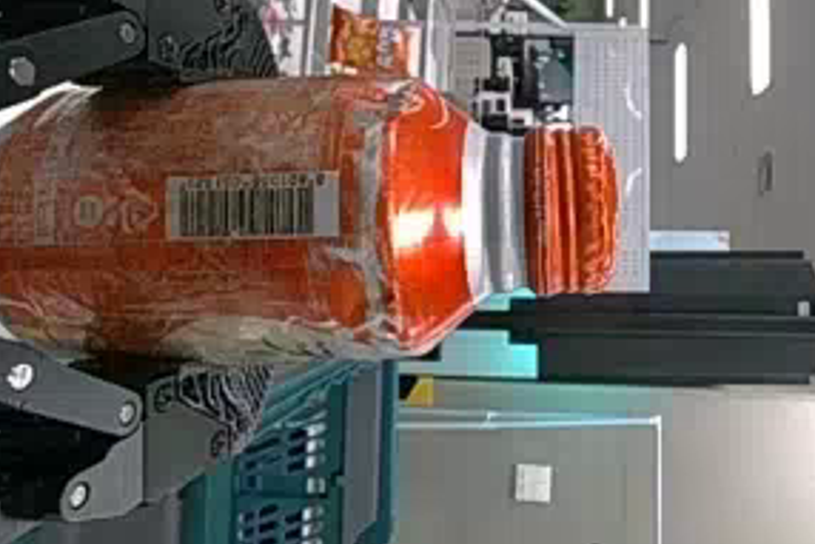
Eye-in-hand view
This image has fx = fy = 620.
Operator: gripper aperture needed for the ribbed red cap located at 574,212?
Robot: Around 2.1 cm.
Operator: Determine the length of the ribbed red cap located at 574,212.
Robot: Around 3.8 cm.
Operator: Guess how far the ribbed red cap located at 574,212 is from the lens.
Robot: Around 13.7 cm.
